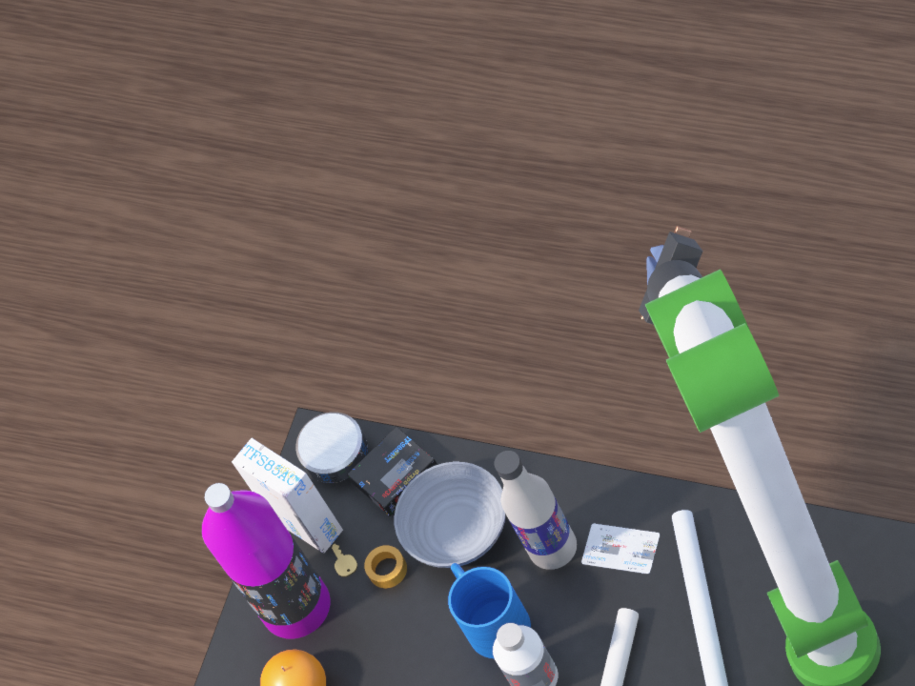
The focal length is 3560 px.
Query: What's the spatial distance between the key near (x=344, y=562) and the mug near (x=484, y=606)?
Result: about 0.6 ft
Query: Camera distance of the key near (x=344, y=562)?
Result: about 14.2 ft
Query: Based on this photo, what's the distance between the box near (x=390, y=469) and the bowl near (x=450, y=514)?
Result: about 0.3 ft
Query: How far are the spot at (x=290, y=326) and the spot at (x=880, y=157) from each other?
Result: about 3.2 ft
